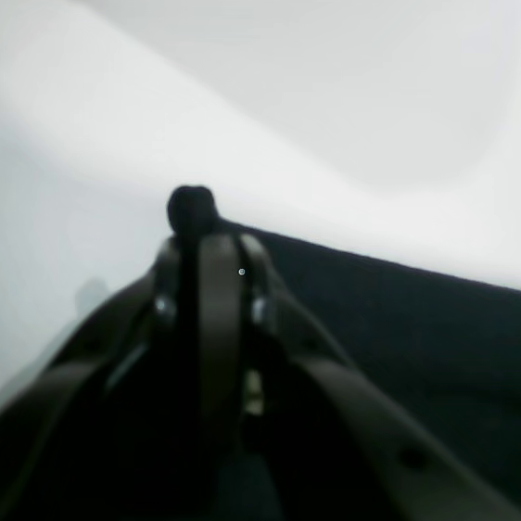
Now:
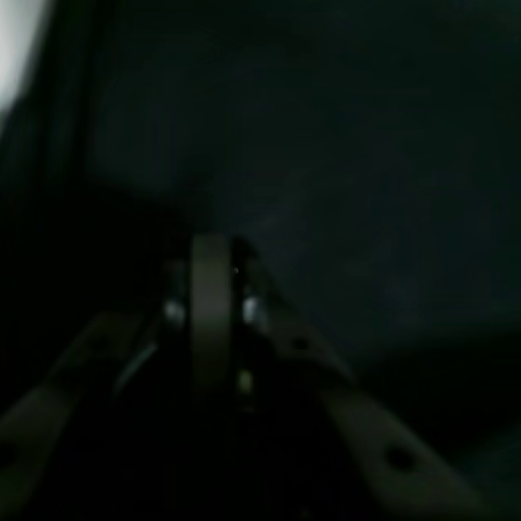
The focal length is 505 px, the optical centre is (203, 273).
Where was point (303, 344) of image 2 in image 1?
on the gripper
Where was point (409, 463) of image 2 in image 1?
on the gripper
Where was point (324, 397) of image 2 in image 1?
on the gripper
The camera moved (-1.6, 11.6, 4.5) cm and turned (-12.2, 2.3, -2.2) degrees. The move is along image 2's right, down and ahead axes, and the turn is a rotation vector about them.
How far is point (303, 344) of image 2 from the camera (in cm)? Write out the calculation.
In image 1: it moves with the camera, so can't triangulate
Depth: about 8.6 cm
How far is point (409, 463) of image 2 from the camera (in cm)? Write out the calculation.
In image 1: it moves with the camera, so can't triangulate
Depth: about 6.2 cm
